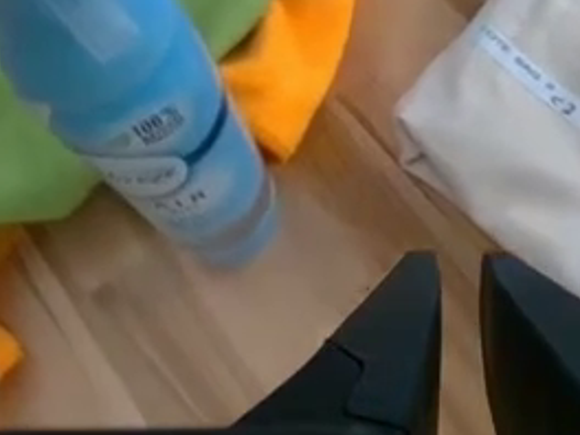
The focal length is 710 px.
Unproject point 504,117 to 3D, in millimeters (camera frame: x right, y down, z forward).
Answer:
(106, -49, 338)

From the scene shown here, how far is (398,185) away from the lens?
0.378m

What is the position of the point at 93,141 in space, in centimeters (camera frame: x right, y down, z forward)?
(-6.0, -2.4, 23.1)

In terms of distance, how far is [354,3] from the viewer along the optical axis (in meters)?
0.418

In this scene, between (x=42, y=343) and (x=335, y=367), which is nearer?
(x=335, y=367)

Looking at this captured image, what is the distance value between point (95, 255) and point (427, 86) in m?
0.194

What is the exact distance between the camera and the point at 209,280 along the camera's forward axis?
380 millimetres

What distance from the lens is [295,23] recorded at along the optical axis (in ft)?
1.221

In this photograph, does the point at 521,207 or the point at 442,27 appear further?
the point at 442,27

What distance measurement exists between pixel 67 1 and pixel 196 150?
85 mm

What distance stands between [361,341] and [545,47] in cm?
30.6

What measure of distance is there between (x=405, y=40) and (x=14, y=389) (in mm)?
274

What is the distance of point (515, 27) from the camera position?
342mm

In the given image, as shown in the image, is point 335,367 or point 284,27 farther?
point 284,27

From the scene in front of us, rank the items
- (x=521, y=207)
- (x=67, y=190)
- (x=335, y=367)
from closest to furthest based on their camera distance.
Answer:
(x=335, y=367)
(x=521, y=207)
(x=67, y=190)

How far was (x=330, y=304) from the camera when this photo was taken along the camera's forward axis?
0.365 m

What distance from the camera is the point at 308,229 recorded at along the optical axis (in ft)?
1.244

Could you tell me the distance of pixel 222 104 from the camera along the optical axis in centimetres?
26.2

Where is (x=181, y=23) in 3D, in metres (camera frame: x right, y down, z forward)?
(-0.033, -0.061, 0.224)

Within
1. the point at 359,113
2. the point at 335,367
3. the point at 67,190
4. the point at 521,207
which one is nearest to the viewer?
the point at 335,367

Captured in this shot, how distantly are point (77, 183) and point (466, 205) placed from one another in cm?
19.0

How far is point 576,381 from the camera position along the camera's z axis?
64 millimetres

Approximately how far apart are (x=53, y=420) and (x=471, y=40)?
0.276 m
